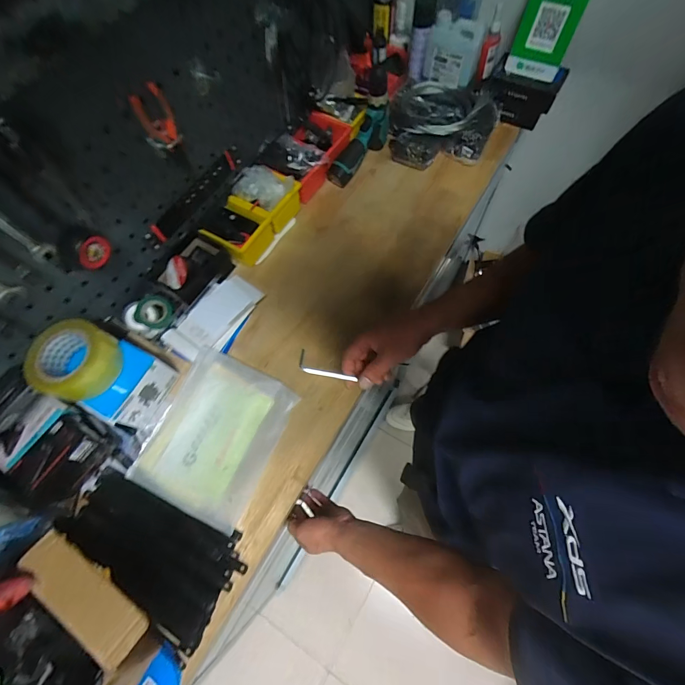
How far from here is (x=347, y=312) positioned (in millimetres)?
788

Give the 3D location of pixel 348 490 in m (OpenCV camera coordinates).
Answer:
(0.021, 0.554, 1.342)

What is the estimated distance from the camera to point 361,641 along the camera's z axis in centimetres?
121.2

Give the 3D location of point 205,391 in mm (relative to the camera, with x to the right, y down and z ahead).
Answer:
(-247, 89, 648)

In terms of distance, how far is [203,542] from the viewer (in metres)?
0.564

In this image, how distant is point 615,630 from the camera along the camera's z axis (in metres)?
0.198

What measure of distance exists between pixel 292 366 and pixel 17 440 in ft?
1.502

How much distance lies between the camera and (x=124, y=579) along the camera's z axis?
531 mm

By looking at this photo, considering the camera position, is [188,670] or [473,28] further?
[473,28]

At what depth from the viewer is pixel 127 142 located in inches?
21.32

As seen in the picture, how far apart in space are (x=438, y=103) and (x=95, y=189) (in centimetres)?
73.4

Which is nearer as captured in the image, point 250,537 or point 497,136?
point 250,537

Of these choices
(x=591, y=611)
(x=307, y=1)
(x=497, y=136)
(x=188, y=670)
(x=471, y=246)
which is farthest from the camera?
(x=471, y=246)

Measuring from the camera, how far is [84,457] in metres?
0.570

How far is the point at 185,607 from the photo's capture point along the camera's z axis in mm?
526

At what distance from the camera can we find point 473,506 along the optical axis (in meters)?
0.356

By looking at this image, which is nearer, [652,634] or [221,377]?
[652,634]

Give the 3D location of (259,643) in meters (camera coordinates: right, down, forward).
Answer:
(-0.274, 0.992, 1.180)

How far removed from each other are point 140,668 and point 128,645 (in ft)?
0.364

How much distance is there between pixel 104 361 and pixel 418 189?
2.351 ft

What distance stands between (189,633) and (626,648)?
0.547 m

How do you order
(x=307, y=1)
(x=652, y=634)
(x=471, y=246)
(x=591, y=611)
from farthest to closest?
1. (x=471, y=246)
2. (x=307, y=1)
3. (x=591, y=611)
4. (x=652, y=634)

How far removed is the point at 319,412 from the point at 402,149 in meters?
0.605
